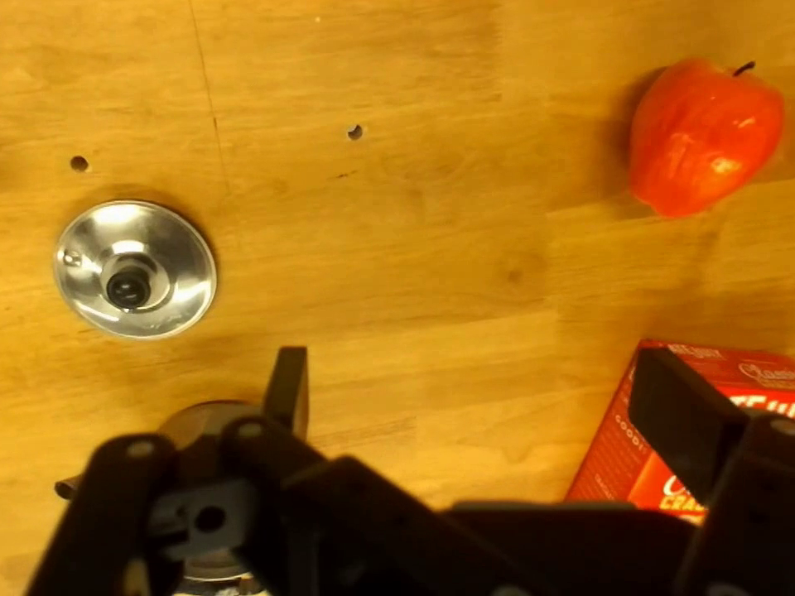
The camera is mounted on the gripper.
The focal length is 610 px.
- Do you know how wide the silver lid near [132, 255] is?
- 9.5 centimeters
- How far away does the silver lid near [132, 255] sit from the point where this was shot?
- 36.2 centimeters
